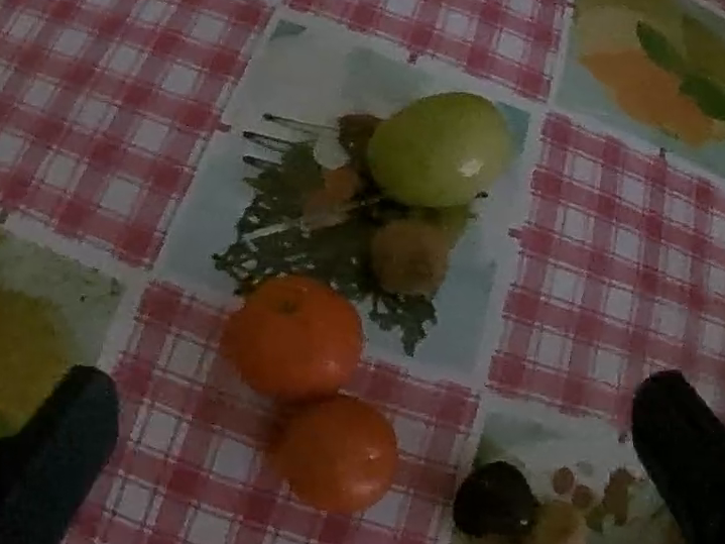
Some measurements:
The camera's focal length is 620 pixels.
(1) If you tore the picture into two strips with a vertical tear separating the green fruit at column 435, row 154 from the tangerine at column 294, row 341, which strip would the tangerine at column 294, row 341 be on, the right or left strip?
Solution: left
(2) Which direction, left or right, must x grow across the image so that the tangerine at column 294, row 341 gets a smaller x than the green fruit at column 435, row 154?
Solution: right
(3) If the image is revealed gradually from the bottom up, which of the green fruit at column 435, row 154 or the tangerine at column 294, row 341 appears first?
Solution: the tangerine
